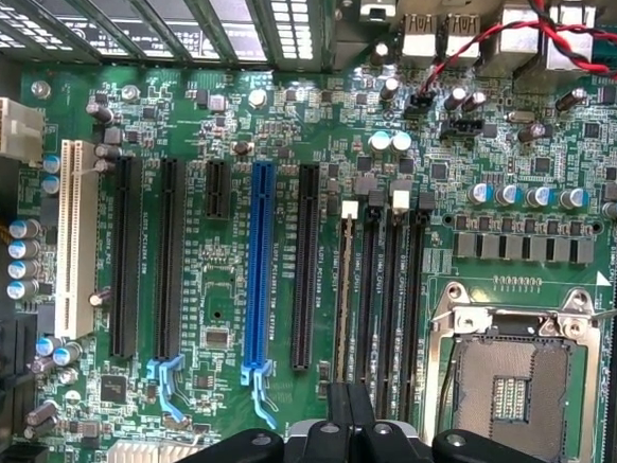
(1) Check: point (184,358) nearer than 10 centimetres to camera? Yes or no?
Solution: No.
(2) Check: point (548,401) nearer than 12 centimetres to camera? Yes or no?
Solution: No.
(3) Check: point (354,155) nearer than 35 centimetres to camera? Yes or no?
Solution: Yes.
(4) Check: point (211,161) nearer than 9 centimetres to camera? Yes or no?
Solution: No.
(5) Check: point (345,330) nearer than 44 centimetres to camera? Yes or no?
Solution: Yes.
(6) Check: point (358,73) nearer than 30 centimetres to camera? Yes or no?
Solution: Yes.
